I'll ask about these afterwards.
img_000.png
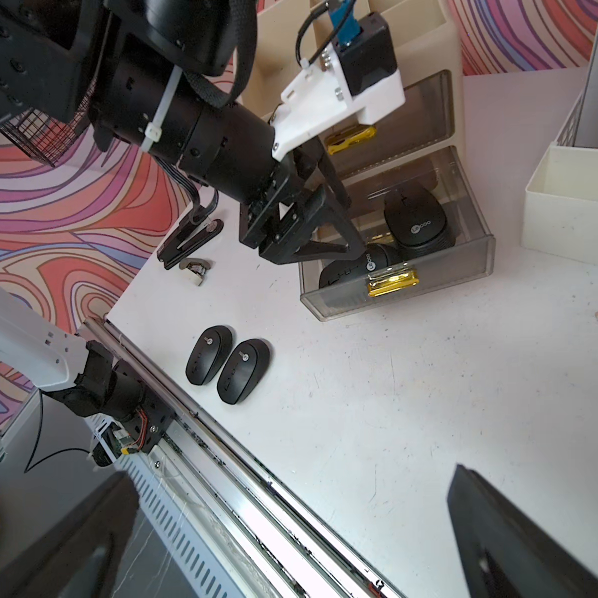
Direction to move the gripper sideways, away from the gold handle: left.
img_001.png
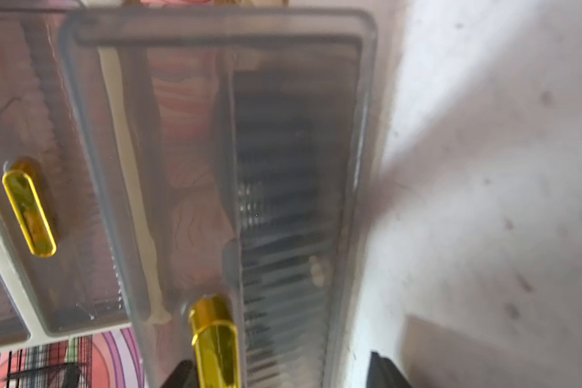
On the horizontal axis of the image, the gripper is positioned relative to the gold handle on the right.
